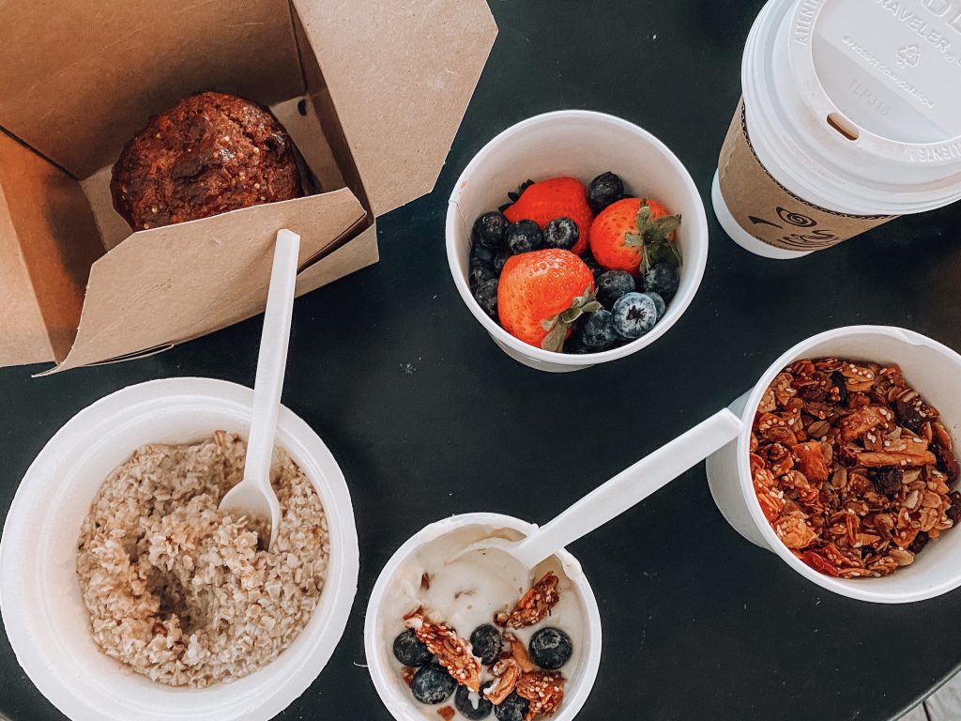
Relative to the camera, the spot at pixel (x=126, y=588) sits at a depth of 0.499 metres.
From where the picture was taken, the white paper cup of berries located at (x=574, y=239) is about 0.494 metres away.
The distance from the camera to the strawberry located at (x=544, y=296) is 0.470 metres.
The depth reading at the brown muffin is 0.489 metres.
